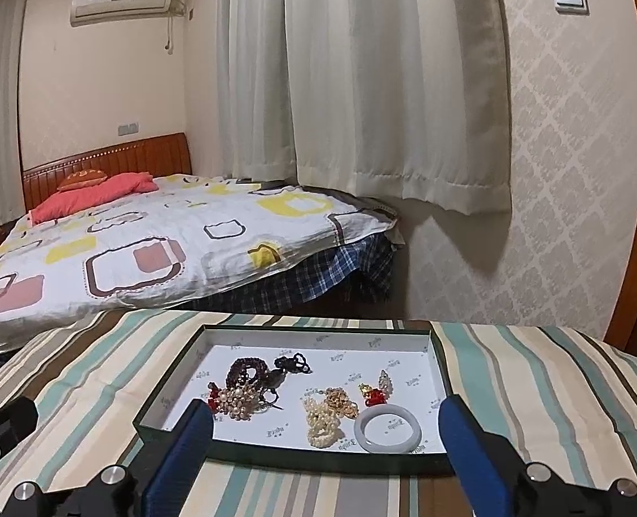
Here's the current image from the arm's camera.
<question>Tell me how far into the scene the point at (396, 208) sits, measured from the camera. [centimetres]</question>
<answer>Around 110.1 centimetres.</answer>
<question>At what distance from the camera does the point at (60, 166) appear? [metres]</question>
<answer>Around 2.004 metres.</answer>
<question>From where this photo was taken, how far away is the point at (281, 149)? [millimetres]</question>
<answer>Around 1409 millimetres.</answer>
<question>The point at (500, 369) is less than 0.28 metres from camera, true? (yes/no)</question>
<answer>No.</answer>
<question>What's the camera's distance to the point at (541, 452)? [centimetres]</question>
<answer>Around 26.3 centimetres.</answer>
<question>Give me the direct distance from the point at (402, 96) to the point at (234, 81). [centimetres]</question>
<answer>Around 94.1 centimetres.</answer>
